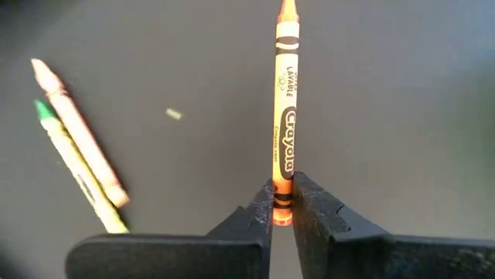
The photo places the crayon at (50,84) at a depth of 13.8 cm.
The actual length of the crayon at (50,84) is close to 9.7 cm.
